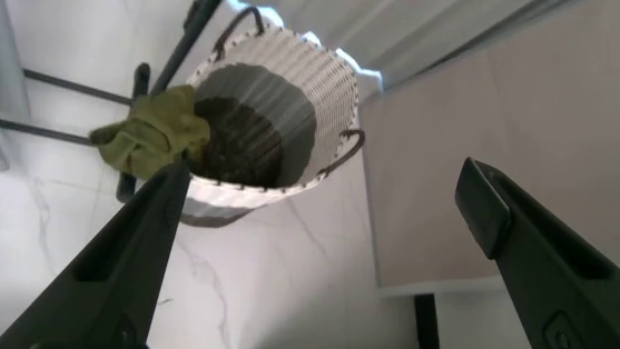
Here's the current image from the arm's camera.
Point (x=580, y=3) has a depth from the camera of 104 centimetres.
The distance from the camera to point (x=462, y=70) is 127 centimetres.
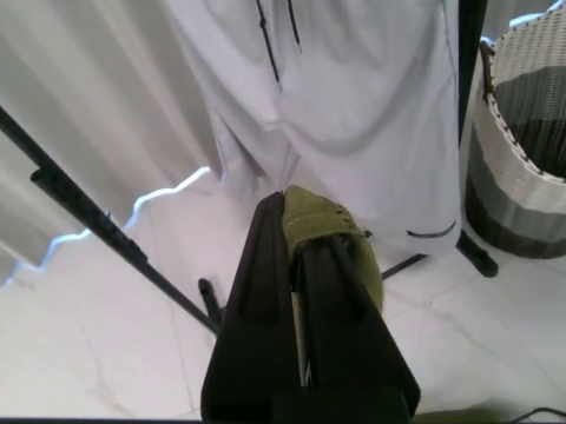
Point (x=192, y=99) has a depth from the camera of 124 centimetres.
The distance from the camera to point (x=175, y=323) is 115 centimetres.
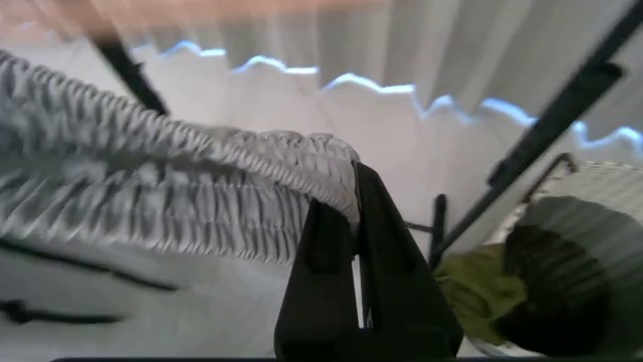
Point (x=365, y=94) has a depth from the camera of 132 centimetres.
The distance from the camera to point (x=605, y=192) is 69 centimetres.
